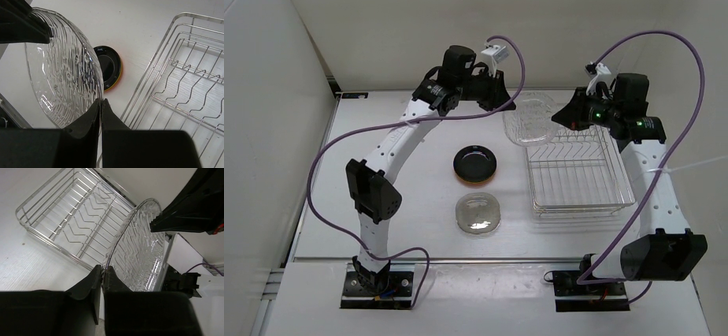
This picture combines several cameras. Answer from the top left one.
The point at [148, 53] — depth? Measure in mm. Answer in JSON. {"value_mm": 463}
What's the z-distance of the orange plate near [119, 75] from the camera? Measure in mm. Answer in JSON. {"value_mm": 458}
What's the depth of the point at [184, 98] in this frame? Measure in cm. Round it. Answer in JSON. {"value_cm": 40}
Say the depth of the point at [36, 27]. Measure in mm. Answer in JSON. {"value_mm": 172}
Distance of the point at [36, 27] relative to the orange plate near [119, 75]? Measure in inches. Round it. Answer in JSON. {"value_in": 12}
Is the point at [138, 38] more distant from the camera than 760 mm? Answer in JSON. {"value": false}
